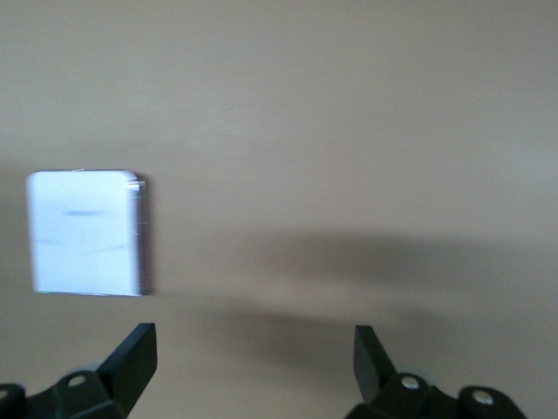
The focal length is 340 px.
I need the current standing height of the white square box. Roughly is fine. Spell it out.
Seventeen millimetres
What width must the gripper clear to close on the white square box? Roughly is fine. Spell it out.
Seventy-seven millimetres
